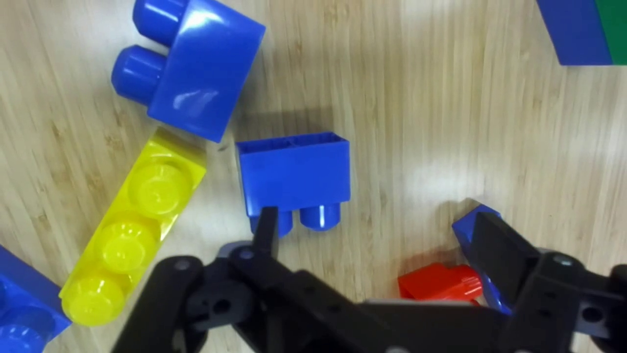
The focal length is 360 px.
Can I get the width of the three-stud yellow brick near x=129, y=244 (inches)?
1.3 in
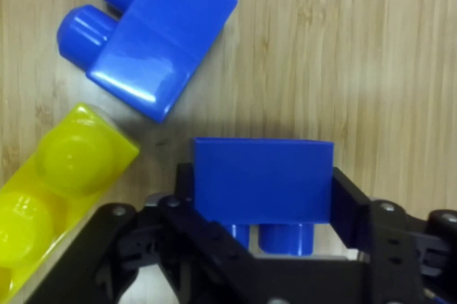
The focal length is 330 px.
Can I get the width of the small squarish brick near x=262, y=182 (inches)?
2.3 in
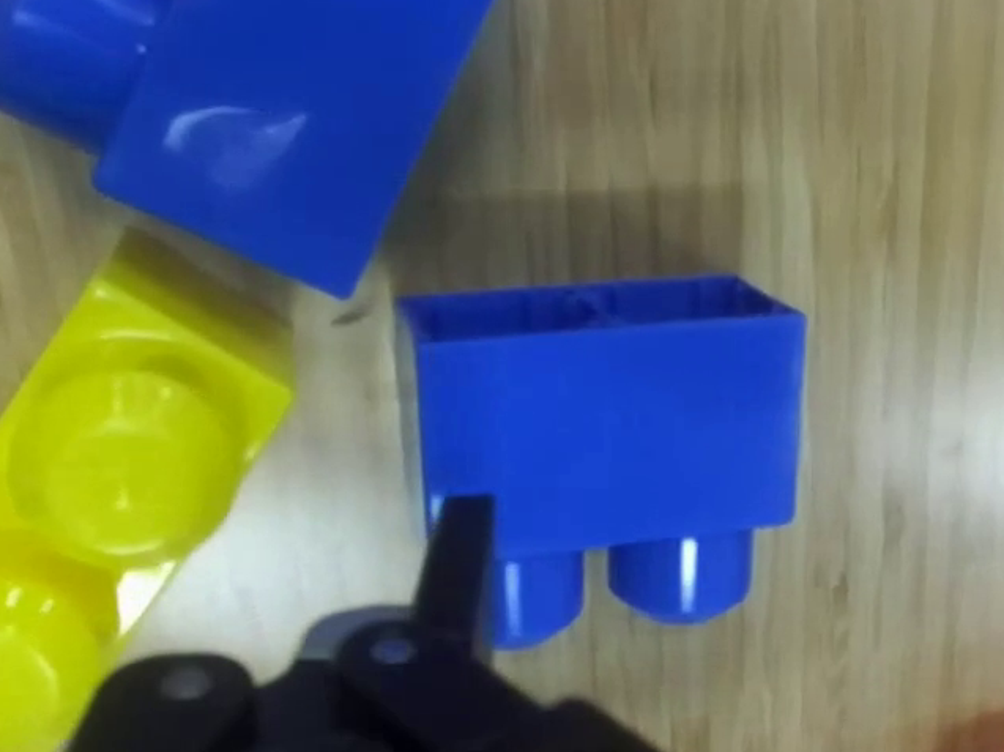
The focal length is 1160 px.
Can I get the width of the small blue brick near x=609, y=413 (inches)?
2.4 in
